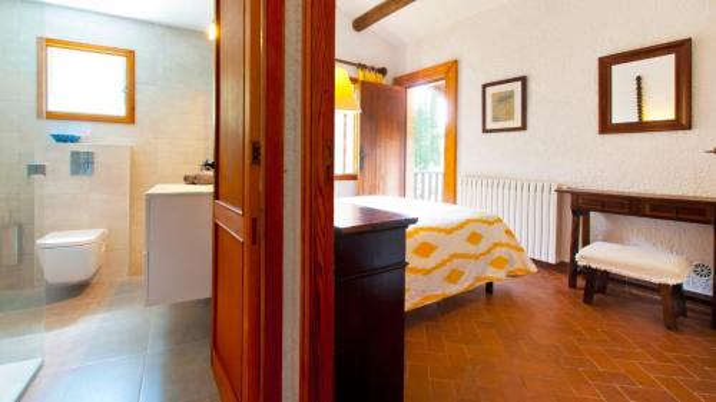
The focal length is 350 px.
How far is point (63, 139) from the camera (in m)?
2.908
